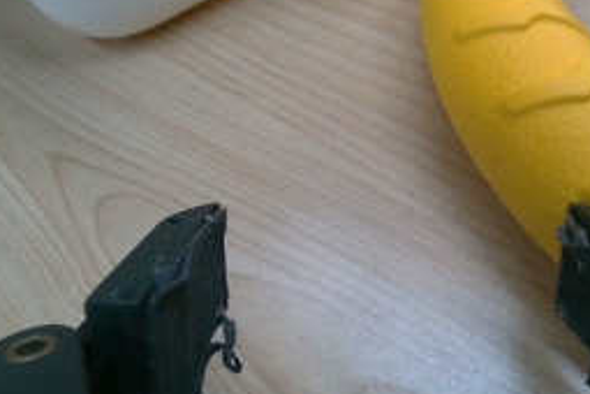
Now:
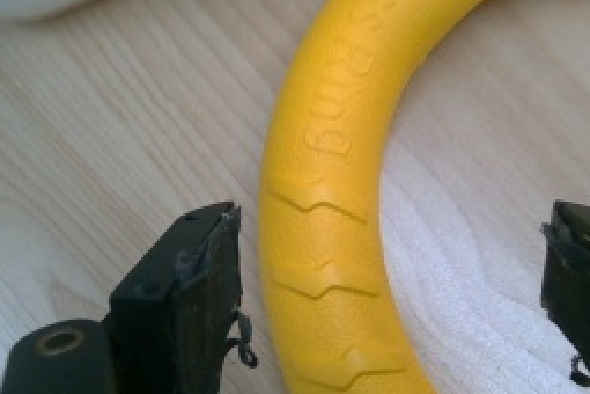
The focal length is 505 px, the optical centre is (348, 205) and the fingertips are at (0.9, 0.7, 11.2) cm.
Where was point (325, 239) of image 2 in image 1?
[560, 46]
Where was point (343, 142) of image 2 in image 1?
out of view
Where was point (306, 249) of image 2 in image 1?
[543, 59]
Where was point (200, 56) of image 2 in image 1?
[310, 32]
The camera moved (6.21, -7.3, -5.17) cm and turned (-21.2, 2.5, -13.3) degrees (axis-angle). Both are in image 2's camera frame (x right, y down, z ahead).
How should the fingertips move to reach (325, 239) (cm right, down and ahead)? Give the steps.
Same point in image 1: (560, 46)
Lens distortion: small
Without the rotation = (560, 46) rotated by (21.2, -2.5, 13.3) degrees = (632, -124)
Shift in y = -124 − 239 = -363 px
Pixels from centre = -124 − 205 = -329 px
Depth = (focal length × move down − pixels from centre × move ahead) ÷ shift = (505 × (-7.3) − (-329) × (-5.17)) ÷ (-363) = (-3686.5 − 1700.93) ÷ (-363) = -5387.43 ÷ (-363) = 14.8 cm
Right of the camera = (x − centre x) × depth ÷ focal length = (325 − 348) × 14.8 ÷ 505 = -0.7 cm
Down from the camera = (y − centre y) × depth ÷ focal length = (239 − 205) × 14.8 ÷ 505 = 1.0 cm
From the fingertips = (right, down, depth) − fingertips = (-0.7, 1.0, 14.8) − (0.9, 0.7, 11.2) = (-1.6, 0.3, 3.6) cm
Between the fingers? no
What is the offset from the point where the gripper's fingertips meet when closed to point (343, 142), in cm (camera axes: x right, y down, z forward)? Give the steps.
Same point in image 1: out of view, so can't triangulate
Depth by eye ≈ 16.1 cm
Right of the camera = (x − centre x) × depth ÷ focal length = (343 − 348) × 16.1 ÷ 505 = -0.2 cm
Down from the camera = (y − centre y) × depth ÷ focal length = (142 − 205) × 16.1 ÷ 505 = -2.0 cm
From the fingertips = (right, down, depth) − fingertips = (-0.2, -2.0, 16.1) − (0.9, 0.7, 11.2) = (-1.1, -2.7, 4.9) cm
Between the fingers? no
